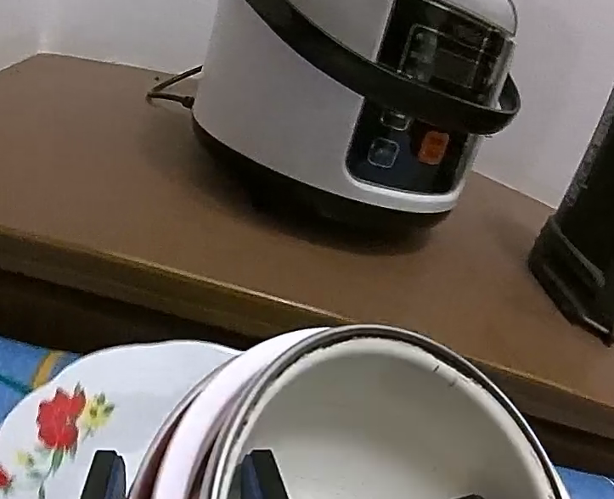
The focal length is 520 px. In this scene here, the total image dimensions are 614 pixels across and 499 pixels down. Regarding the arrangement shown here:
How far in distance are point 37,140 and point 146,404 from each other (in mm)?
237

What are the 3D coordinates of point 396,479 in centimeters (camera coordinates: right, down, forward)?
(2.7, 6.2, 13.4)

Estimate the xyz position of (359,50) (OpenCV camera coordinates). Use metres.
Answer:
(0.033, -0.108, 0.272)

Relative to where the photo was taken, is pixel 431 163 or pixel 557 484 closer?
pixel 557 484

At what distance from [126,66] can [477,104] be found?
1.411 ft

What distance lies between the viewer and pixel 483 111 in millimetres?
310

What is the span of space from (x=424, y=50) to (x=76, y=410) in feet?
0.837

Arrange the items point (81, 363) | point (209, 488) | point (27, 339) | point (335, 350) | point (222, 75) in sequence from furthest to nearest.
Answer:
point (222, 75)
point (27, 339)
point (81, 363)
point (335, 350)
point (209, 488)

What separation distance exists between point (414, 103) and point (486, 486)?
0.218 metres

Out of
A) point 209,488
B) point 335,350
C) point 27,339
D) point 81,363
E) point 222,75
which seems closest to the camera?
point 209,488

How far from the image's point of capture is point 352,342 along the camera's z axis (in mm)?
116

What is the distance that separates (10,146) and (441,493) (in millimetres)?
343

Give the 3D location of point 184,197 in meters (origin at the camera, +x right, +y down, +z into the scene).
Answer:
(-0.077, -0.034, 0.330)

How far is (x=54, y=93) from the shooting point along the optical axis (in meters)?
0.436

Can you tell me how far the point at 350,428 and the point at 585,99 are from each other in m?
0.657

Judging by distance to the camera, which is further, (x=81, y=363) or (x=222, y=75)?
(x=222, y=75)

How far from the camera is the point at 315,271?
30.7cm

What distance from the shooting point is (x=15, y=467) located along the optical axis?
0.150m

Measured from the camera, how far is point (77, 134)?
369 mm

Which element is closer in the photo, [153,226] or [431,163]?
[153,226]

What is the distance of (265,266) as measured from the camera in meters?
0.292

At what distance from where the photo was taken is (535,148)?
64.8cm

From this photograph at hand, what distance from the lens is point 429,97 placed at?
290 mm
